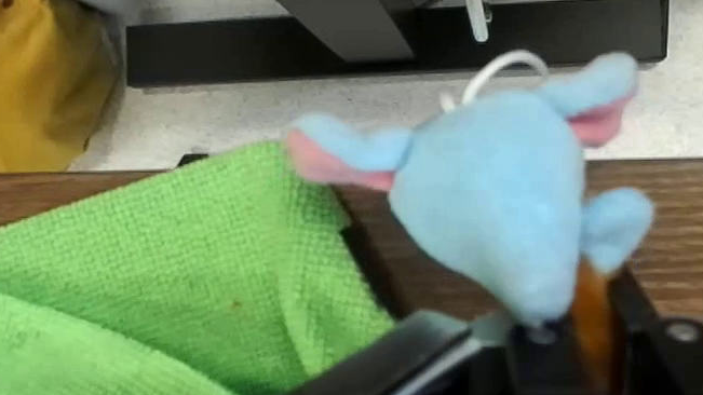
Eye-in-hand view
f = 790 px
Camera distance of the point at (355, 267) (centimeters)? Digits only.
19.0
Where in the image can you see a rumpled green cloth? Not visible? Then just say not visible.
(96, 336)
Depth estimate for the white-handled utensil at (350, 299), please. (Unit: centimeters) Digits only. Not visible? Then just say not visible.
not visible
